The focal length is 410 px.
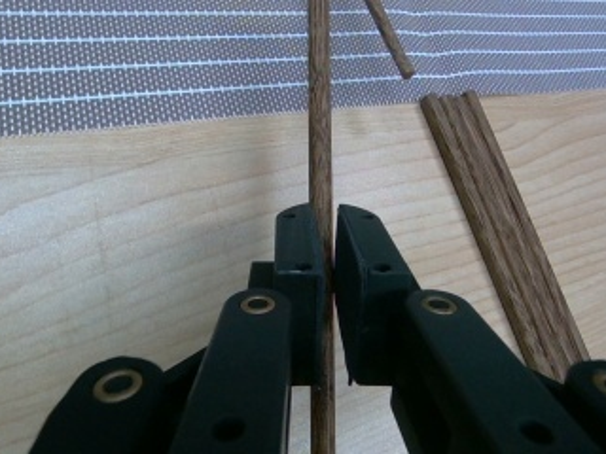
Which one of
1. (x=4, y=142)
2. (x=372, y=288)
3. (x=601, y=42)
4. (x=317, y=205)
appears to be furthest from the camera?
(x=601, y=42)

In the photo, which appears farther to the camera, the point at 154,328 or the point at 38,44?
the point at 38,44

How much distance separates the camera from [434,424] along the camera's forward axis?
65 mm

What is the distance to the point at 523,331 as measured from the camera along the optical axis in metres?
0.153

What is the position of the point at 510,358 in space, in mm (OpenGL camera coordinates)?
(30, -19, -61)

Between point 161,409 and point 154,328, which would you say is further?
point 154,328

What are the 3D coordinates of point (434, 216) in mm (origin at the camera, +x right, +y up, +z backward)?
(51, 4, -163)

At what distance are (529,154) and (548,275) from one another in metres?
0.060

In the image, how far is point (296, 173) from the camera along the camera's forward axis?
15.2 centimetres

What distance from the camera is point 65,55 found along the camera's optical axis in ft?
0.461

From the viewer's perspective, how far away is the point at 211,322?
0.124 m

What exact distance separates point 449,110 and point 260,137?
85 mm

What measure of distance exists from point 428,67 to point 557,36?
9.9 centimetres

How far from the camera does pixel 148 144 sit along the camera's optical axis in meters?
0.138

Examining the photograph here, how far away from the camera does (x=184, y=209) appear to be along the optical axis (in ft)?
0.440

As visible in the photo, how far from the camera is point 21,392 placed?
104 mm

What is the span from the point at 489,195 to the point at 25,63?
17.8 cm
